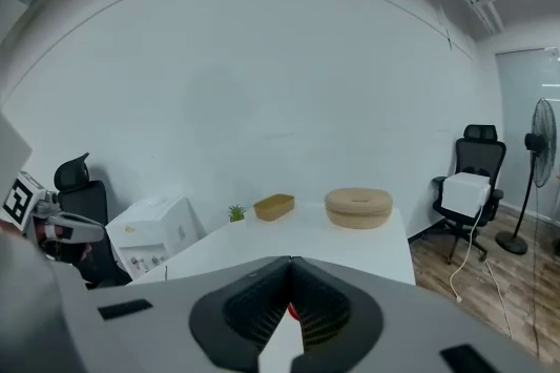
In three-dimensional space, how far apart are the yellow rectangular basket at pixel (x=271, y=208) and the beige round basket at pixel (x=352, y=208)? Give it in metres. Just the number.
0.354

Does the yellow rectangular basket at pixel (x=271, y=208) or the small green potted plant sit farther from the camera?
yellow rectangular basket

